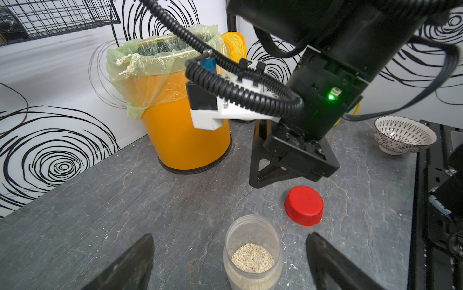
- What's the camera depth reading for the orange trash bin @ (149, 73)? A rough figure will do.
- Approximately 0.27 metres
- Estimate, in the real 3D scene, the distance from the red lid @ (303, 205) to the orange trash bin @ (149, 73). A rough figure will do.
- Approximately 0.36 metres
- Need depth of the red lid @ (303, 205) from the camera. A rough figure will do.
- Approximately 0.31 metres
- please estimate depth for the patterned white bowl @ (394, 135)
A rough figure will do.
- Approximately 0.44 metres
